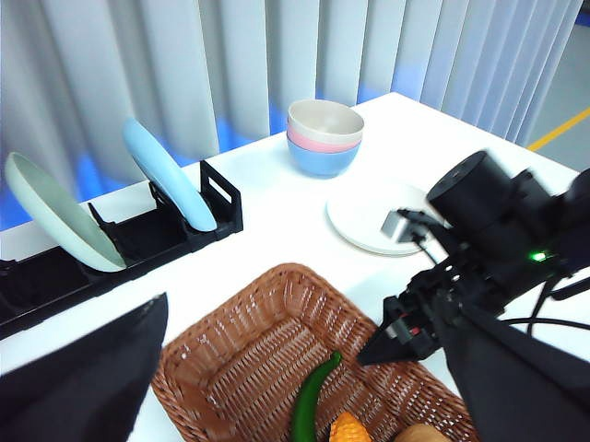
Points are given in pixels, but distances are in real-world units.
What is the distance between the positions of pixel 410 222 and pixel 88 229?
0.434m

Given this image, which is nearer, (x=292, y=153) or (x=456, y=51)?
(x=292, y=153)

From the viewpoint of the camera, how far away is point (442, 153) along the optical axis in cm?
94.5

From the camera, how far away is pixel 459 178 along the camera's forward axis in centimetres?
32.9

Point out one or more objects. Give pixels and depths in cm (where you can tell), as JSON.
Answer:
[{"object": "corn", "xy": [347, 429]}, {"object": "cucumber", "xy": [312, 400], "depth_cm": 45.0}]

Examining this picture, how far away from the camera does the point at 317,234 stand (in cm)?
71.3

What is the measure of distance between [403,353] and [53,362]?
35.5 centimetres

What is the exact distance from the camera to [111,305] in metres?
0.581

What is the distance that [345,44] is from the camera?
0.968m

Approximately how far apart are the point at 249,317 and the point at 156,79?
1.566 ft

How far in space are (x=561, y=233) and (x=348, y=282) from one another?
0.349 meters

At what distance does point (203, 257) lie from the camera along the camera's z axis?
0.658m

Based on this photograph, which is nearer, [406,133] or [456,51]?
[406,133]

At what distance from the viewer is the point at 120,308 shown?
0.578 metres

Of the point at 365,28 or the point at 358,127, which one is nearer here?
the point at 358,127

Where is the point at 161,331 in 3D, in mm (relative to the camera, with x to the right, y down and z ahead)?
(-36, 28, 107)

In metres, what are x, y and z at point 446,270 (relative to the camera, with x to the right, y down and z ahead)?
(0.129, 0.043, 0.374)

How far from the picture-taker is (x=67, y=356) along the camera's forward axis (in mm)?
77
